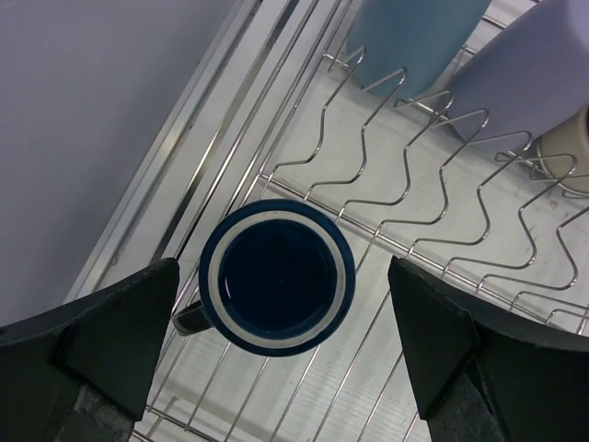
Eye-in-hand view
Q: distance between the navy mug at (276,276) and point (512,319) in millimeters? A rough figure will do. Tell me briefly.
About 116 millimetres.

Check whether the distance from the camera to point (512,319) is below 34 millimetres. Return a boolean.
false

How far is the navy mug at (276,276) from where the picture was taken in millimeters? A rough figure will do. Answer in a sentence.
It's 181 millimetres away.

